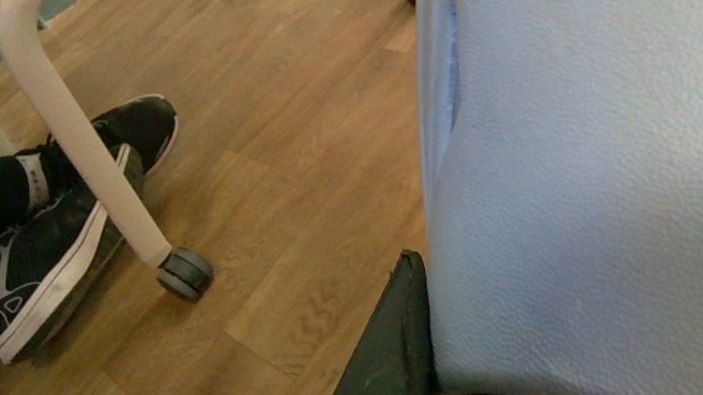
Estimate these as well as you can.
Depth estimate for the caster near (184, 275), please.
66.1 cm.
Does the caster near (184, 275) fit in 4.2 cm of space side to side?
No.
